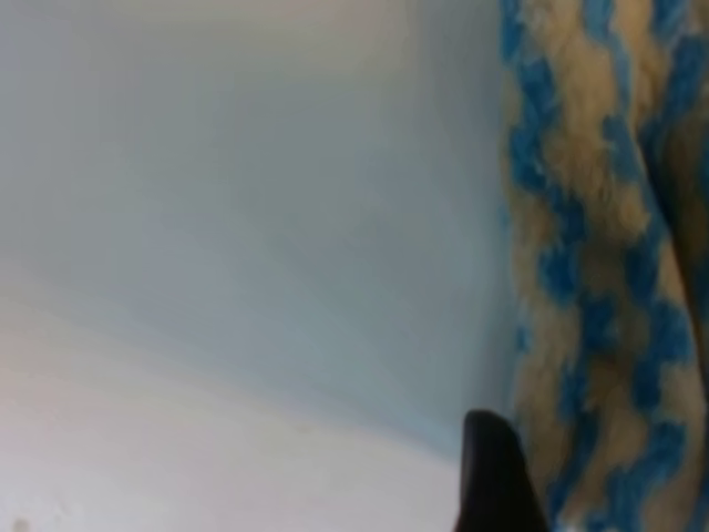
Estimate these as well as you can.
Find which of the spot at pixel [140, 478] and the spot at pixel [359, 53] lies farther from the camera. Answer: The spot at pixel [140, 478]
What's the range from the camera to the spot at pixel [45, 122], in cm? Roughly is fine. Answer: 14 centimeters
Can you tell how far the spot at pixel [352, 420] is from the camera, in cm? Roughly is fine. Answer: 15 centimeters
So is the spot at pixel [380, 501] further from the camera than 30 centimeters, would you say? Yes or no? Answer: No
If I drew a straight line from the spot at pixel [362, 374] to the spot at pixel [352, 420], how long would it be, in cm? Roughly is fine. Answer: 1 centimeter
how far away is the spot at pixel [428, 433] from the camera in this shot
Answer in cm. Roughly is fine. Answer: 15 centimeters
Distance from the spot at pixel [380, 501] to the spot at pixel [359, 53], in cm? Roughly is fine. Answer: 10 centimeters
How far is the spot at pixel [428, 433] away from the spot at pixel [140, 478], in cm? Roughly is fine. Answer: 7 centimeters
